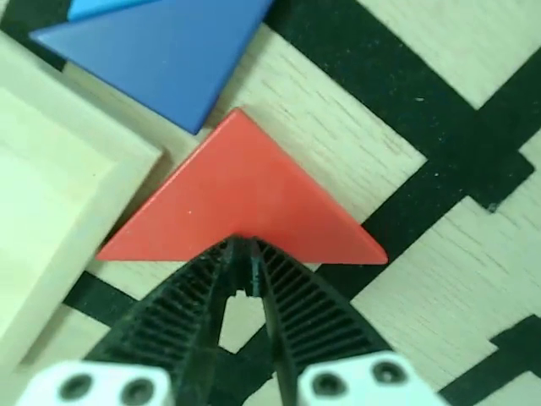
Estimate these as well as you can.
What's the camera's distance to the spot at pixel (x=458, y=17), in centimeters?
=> Depth: 10.1 cm.
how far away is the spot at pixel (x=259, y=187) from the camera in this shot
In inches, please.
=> About 4.7 in.
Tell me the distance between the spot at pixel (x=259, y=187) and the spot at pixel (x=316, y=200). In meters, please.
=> 0.018 m
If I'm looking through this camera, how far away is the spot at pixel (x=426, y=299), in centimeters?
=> Around 14.0 cm.
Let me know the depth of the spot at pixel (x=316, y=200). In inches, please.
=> The camera is 4.7 in from the spot at pixel (x=316, y=200).
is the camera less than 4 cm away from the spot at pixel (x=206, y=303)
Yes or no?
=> no
